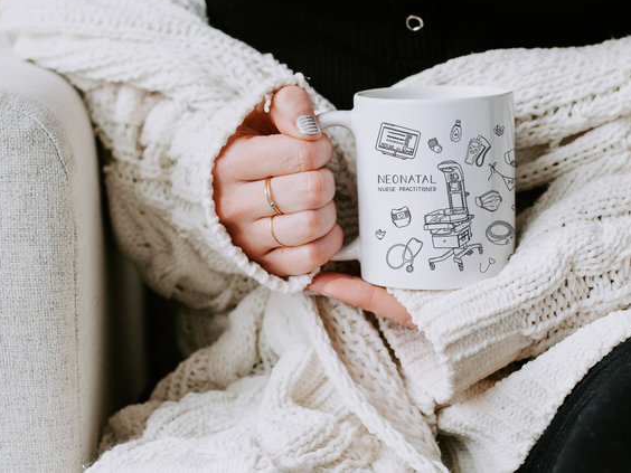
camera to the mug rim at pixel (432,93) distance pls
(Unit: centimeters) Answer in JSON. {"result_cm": 42.1}
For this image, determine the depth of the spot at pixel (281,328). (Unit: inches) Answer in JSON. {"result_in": 17.9}
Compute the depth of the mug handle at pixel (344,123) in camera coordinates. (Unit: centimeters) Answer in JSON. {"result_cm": 38.9}
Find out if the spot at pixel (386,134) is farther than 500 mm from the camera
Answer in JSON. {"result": false}
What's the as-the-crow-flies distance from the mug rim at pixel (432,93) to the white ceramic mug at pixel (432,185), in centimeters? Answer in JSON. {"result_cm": 7.5}
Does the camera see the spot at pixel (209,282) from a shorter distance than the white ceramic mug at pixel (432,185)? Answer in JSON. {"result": false}
